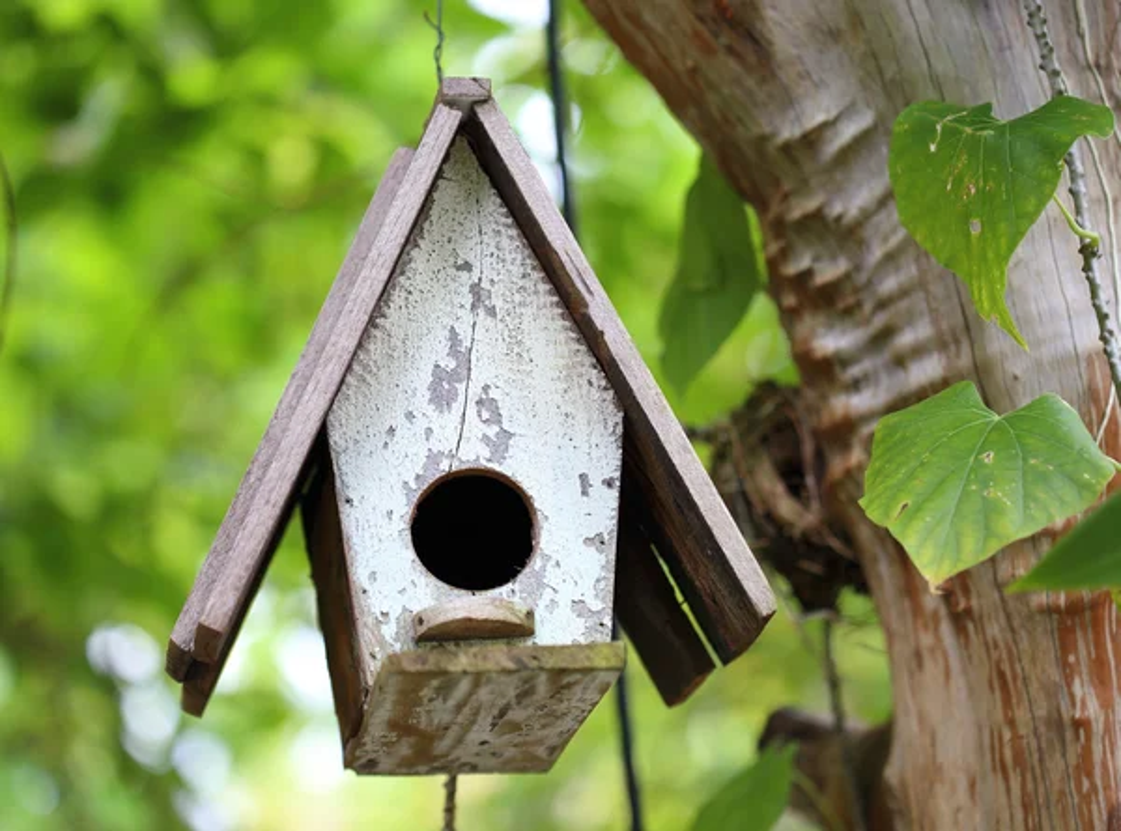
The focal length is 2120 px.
What is the distance between the birdhouse base at pixel <481, 708> and the roof plank at pixel <645, 409>, measured point to point?
A) 11.2cm
B) 16.7cm
=> A) 11.2cm
What is the distance between the spot at <819, 170> and the spot at <712, 112>, measured point to point?
A) 7.4cm
B) 2.2cm
C) 4.9cm
D) 3.3cm
=> C) 4.9cm
What is the distance between the spot at <568, 555> and the spot at <441, 546>, measured point to point?
A) 8.9cm
B) 5.3cm
C) 14.9cm
D) 3.1cm
=> C) 14.9cm
For the roof plank at pixel <645, 409> and the spot at <712, 112>, which is farther from the camera?
A) the spot at <712, 112>
B) the roof plank at pixel <645, 409>
=> A) the spot at <712, 112>
